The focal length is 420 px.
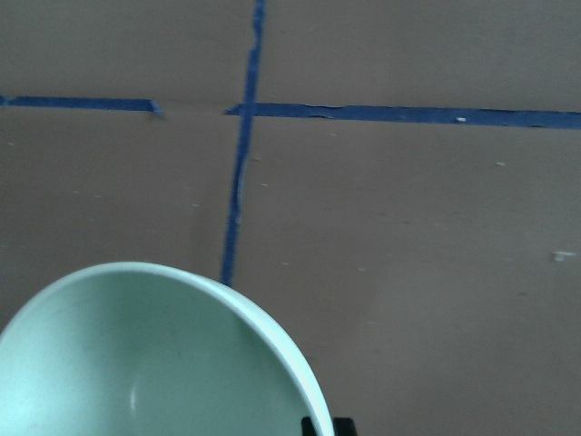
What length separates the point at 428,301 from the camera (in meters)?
0.258

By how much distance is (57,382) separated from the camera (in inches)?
7.22

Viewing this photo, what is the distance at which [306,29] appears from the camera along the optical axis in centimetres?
29.6

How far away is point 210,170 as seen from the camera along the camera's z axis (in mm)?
320

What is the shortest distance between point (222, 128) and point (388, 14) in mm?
140

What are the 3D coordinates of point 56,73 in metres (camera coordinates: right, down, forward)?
(-0.216, -0.132, 0.384)

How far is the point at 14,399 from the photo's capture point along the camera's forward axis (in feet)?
0.578

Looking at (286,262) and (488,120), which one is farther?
(286,262)

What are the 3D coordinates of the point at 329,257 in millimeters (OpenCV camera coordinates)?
(25, 28, 283)

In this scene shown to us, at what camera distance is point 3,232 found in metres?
0.401

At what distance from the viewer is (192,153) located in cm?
32.6

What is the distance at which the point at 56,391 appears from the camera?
0.601ft

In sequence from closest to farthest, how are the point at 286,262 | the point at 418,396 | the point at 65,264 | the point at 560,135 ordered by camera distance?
the point at 560,135
the point at 418,396
the point at 286,262
the point at 65,264

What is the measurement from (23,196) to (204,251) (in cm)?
20.5

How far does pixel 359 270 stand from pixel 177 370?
0.434 feet

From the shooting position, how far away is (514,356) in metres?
0.240

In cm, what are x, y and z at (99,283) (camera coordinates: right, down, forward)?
(-8.1, 2.8, 17.7)

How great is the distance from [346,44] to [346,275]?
15.6 cm

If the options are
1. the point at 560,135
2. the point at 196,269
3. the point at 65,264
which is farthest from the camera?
the point at 65,264

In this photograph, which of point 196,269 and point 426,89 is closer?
point 426,89

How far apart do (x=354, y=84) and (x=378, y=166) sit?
0.059m

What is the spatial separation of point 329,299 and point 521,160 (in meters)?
0.145

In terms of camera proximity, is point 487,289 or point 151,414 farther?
point 487,289
